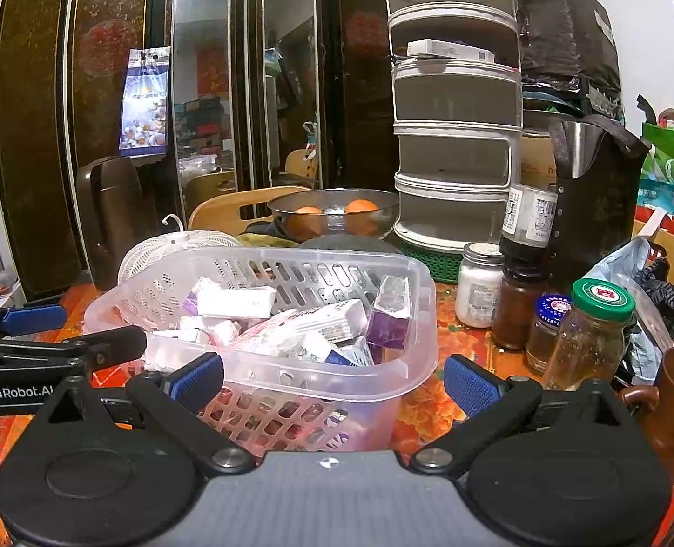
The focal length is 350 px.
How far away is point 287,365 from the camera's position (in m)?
0.187

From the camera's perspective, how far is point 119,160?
0.557 m

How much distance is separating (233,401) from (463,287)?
324mm

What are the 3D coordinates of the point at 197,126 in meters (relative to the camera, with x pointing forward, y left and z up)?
(1.021, 0.470, 0.494)

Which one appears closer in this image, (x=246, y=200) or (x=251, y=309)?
(x=251, y=309)

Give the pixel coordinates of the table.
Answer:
[460,335]

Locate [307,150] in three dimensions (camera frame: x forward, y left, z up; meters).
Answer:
(2.300, 0.206, 0.858)

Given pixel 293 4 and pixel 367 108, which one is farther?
pixel 367 108

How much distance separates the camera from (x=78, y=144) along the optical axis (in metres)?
0.842

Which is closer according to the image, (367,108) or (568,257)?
(568,257)

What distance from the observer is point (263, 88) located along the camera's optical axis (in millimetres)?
1065

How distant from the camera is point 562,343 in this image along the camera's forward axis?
23.4 cm

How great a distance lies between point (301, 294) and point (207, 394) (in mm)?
263

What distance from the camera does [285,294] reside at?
37.4 cm

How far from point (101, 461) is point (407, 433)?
0.956 ft

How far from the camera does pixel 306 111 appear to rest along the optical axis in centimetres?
227.5

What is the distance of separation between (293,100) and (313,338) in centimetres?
240.8

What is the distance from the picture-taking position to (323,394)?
181 mm
